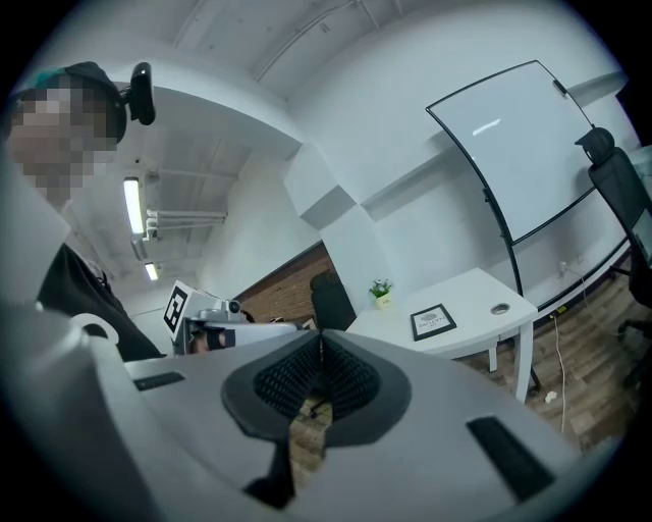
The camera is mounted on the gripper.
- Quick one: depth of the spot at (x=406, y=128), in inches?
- The spot at (x=406, y=128) sits about 31.9 in away.
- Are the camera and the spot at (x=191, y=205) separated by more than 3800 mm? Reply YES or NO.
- NO
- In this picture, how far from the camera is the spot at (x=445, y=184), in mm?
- Looks like 859 mm.
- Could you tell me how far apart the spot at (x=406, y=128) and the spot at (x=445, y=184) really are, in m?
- Just about 0.472 m.
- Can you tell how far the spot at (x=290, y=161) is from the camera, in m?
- Around 1.180 m.
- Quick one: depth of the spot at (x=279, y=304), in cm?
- I'd estimate 210.9 cm.
